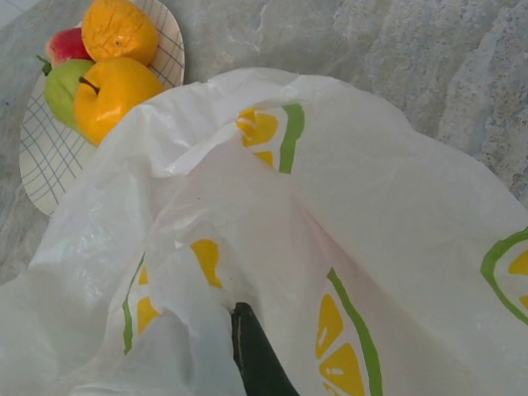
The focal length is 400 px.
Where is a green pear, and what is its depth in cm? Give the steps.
Position in the image: (61, 82)
Endpoints: (59, 120), (72, 60)
Size in pixels = √((72 - 59)² + (120 - 60)²) = 61 px
True size ≈ 5.8 cm
Depth = focal length · true size / size in pixels = 400 · 5.8 / 61 = 38.0 cm
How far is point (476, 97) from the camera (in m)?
0.230
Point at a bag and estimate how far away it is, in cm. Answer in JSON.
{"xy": [376, 268], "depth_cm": 18.1}
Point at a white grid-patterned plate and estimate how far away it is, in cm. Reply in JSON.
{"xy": [54, 153], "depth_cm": 44.6}
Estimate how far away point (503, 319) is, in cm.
17.5
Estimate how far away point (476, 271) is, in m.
0.186
